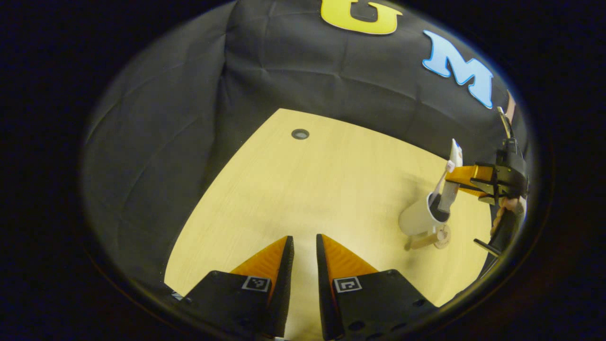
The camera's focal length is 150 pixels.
<question>Which object has the greater depth, the spot at pixel (366, 133) or the spot at pixel (335, 190)?</question>
<answer>It would be the spot at pixel (366, 133).</answer>
<question>Depth reading at the spot at pixel (200, 241)?</question>
<answer>The camera is 248 millimeters from the spot at pixel (200, 241).</answer>
<question>Next, the distance between the spot at pixel (285, 166) and the spot at pixel (395, 103).</question>
<answer>Straight line: 469 millimeters.</answer>
<question>Check which of the spot at pixel (285, 166) and the spot at pixel (280, 80) is farther from the camera.</question>
<answer>The spot at pixel (280, 80) lies farther out.</answer>
<question>What's the range from the camera to the spot at pixel (286, 155)?</question>
<answer>I'd say 426 millimeters.</answer>
<question>Find the distance between the spot at pixel (286, 155) and the spot at pixel (335, 190).</question>
<answer>Straight line: 178 millimeters.</answer>
<question>How far is the spot at pixel (395, 103) from me, looking through this camera?</question>
<answer>Approximately 418 millimeters.</answer>
<question>Estimate the true distance between the spot at pixel (200, 241) and the spot at pixel (280, 80).</question>
<answer>About 649 millimeters, straight-line.</answer>
